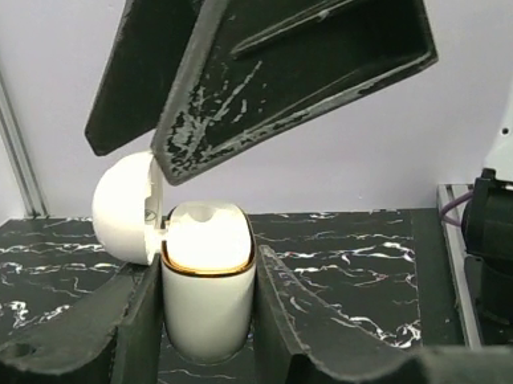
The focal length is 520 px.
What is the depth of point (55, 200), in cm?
100.7
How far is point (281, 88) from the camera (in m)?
0.140
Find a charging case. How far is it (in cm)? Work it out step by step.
Pixel: (203, 241)
Endpoints: (123, 159), (247, 332)
Span in the image = sqrt((247 - 123)^2 + (332 - 159)^2) = 213 px
True span: about 5.2 cm
Depth = focal length * true span / span in the image = 520 * 5.2 / 213 = 12.7 cm
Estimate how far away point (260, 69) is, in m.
0.137
